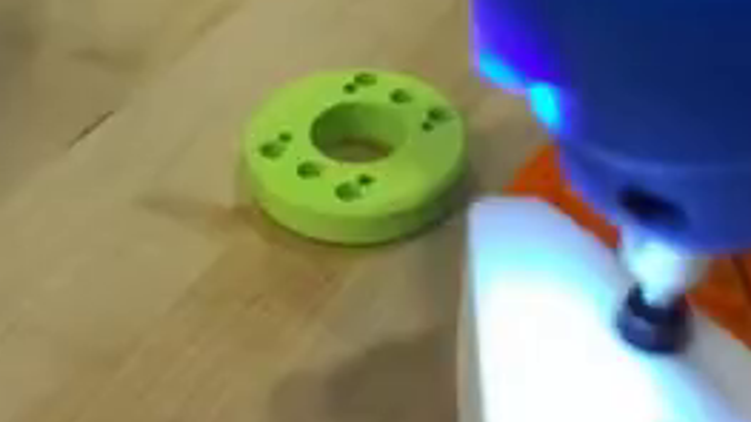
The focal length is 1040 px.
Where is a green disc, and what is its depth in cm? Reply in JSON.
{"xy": [355, 135], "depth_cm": 43.0}
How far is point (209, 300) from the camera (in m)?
0.37
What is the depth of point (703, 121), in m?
0.11
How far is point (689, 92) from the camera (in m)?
0.11
